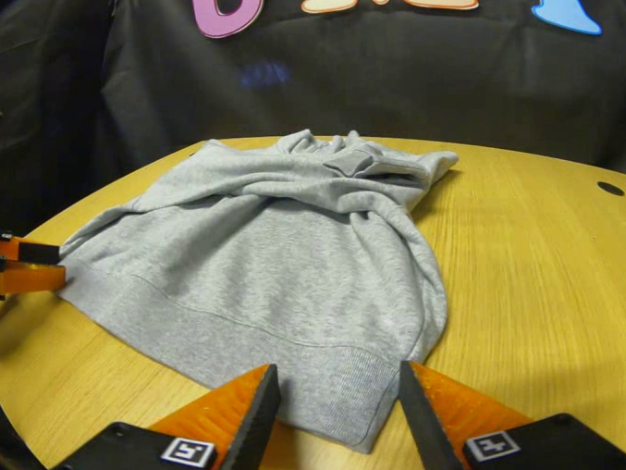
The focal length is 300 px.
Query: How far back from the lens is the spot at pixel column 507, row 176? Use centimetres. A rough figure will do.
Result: 39 centimetres.
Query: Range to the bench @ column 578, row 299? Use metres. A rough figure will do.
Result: 0.16 metres.
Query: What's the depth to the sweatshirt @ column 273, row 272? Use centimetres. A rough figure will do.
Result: 25 centimetres.
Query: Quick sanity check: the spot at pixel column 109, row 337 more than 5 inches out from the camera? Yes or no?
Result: Yes.
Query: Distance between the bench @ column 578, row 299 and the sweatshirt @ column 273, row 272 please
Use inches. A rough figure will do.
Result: 10 inches.
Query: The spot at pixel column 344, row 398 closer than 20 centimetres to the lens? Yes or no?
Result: Yes.
